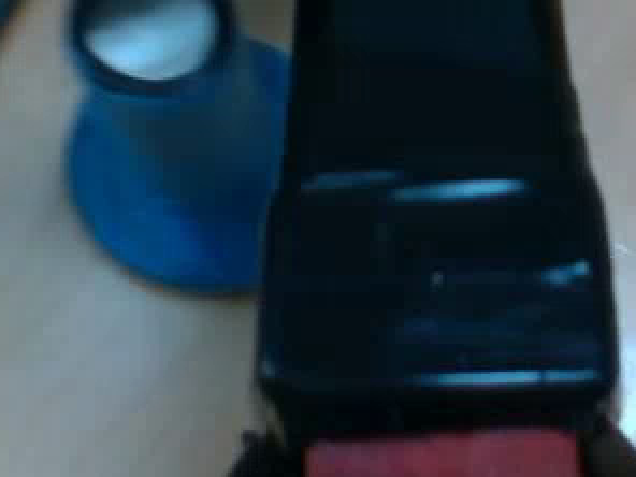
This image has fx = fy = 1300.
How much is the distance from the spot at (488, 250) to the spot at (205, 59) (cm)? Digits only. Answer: 10.5
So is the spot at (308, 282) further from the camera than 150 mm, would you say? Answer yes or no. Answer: No
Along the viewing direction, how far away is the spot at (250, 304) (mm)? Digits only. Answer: 248
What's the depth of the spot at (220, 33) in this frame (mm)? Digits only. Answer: 190
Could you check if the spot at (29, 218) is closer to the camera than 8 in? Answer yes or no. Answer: No
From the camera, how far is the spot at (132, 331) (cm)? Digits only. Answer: 24.9
